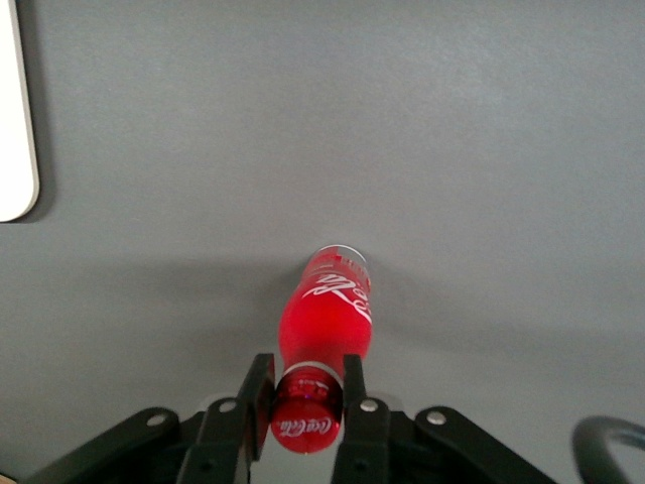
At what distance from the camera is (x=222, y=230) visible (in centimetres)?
32.2

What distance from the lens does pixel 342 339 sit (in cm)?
17.5

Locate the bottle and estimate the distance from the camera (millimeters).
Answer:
(326,318), 182 millimeters

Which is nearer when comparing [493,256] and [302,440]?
[302,440]

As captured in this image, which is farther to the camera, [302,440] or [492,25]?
[492,25]

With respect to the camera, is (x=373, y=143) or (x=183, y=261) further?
(x=183, y=261)

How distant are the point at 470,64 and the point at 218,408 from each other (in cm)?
29.0

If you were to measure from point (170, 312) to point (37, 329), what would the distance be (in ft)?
0.42

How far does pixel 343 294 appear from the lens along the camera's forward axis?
0.20m

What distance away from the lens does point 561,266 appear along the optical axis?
0.31m

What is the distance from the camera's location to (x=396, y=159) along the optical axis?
0.30 metres

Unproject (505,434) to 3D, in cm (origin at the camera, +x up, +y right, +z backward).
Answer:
(-17.0, 15.7, -34.0)

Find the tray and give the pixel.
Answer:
(12,151)

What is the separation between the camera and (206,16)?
29.4cm

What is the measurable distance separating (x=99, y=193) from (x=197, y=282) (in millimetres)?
110

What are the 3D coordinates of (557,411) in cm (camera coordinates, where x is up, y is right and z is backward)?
(-14.7, 20.0, -33.4)

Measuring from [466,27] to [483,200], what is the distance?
0.423 feet

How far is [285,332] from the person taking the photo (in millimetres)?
186

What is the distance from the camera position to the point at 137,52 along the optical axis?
11.87 inches
